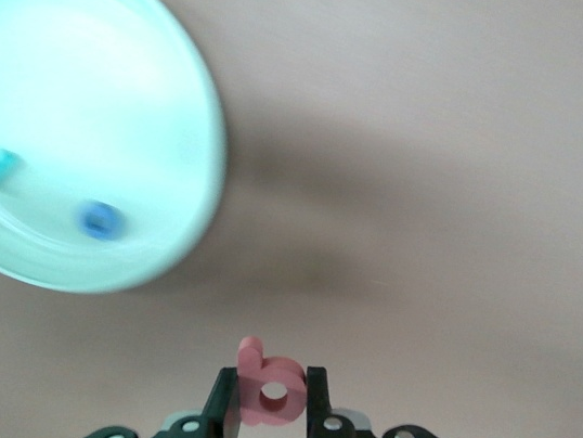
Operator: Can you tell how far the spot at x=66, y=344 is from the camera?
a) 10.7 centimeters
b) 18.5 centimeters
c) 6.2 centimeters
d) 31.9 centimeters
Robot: d
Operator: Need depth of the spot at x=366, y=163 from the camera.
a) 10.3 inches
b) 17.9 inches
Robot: a
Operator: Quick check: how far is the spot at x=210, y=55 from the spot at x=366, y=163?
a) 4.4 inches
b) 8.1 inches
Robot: a
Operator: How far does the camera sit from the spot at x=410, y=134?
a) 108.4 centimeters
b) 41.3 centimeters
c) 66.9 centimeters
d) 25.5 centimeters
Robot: d
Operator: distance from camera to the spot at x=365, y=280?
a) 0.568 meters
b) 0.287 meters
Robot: b
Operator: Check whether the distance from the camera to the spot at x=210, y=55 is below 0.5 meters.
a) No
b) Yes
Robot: b
